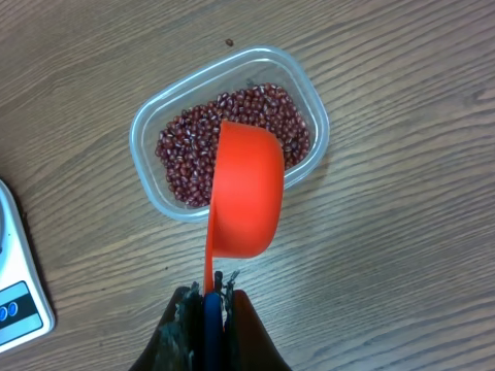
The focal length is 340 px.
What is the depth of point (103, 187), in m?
0.372
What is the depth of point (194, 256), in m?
0.341
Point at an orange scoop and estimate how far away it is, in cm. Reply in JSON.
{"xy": [249, 178], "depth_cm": 12.4}
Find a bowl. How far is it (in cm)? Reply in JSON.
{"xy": [260, 65], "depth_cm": 28.4}
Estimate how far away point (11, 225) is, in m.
0.367
